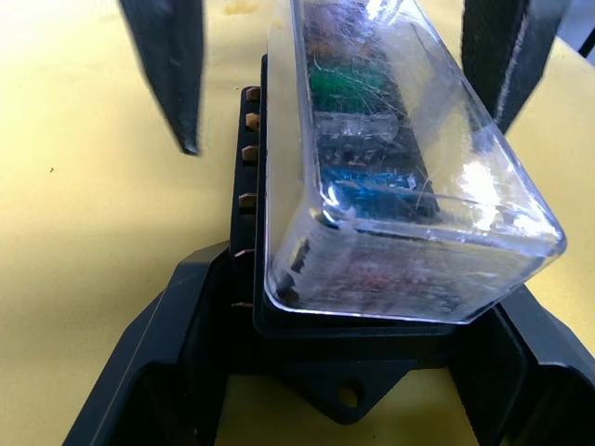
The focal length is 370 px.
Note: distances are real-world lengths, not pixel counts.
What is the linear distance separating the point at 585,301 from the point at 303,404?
2.98 inches

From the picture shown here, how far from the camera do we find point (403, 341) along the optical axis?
0.218 ft

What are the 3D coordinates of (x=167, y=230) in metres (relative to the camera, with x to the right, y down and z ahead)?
(-0.035, 0.003, 0.101)

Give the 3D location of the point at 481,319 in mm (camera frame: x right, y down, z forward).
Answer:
(34, 18, 67)

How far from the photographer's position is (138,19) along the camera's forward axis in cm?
6.8

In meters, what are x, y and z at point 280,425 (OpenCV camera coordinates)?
(-0.003, 0.043, 0.076)

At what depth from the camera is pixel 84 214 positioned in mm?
103

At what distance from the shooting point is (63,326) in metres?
0.082

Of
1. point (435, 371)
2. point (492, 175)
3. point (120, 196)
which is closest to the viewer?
point (492, 175)

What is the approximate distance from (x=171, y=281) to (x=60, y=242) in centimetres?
4.9

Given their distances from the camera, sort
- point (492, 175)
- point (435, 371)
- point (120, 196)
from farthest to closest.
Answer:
point (120, 196), point (435, 371), point (492, 175)

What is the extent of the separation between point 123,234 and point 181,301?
0.151 feet

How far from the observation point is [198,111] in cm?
8.3

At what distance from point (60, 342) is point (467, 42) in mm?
109

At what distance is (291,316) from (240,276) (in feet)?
0.058

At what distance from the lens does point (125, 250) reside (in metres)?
0.096

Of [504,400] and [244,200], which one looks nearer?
[504,400]

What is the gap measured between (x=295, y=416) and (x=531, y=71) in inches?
3.34

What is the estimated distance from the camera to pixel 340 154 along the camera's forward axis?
5.8 centimetres

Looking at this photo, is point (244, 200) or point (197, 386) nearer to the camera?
point (197, 386)

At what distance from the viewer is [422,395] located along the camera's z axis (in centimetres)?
8.0

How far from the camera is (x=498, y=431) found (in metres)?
0.063
